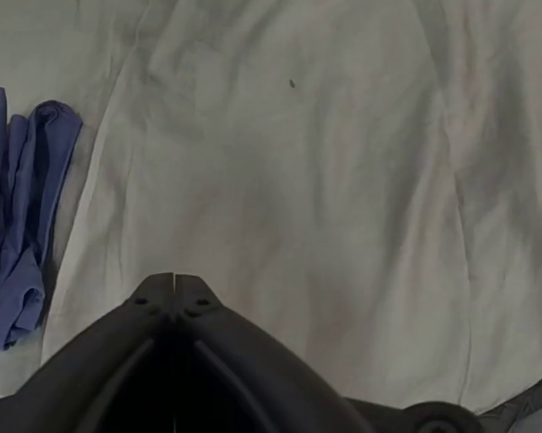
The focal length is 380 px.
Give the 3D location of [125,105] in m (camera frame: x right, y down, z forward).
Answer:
(-0.102, -0.077, 0.250)

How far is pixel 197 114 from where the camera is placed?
23.1 cm

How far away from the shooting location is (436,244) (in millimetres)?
174

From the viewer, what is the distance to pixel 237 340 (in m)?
0.081

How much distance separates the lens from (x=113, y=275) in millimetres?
209

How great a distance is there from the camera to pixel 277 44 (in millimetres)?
232

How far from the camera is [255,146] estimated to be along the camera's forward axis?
0.702 ft

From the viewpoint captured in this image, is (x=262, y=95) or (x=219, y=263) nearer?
(x=219, y=263)

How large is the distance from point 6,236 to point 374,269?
0.228 meters

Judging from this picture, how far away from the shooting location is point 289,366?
7.4 cm

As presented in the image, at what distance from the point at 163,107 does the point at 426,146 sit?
0.543ft

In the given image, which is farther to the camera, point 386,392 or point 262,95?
point 262,95

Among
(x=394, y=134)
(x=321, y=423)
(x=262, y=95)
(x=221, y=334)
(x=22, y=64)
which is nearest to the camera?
(x=321, y=423)

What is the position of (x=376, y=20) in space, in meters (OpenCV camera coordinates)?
(0.073, -0.117, 0.219)

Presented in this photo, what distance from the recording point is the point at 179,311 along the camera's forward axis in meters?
0.090

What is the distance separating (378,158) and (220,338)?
140mm

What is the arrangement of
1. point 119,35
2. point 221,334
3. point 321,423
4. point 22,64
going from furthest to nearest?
1. point 22,64
2. point 119,35
3. point 221,334
4. point 321,423

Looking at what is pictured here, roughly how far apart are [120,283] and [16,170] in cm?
12.5

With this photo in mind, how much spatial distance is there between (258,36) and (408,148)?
0.413 ft

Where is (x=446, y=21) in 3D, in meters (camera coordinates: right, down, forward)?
(0.116, -0.110, 0.205)

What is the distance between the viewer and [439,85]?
19.5cm

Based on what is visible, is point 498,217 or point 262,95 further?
point 262,95

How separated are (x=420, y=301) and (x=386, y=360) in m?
0.029
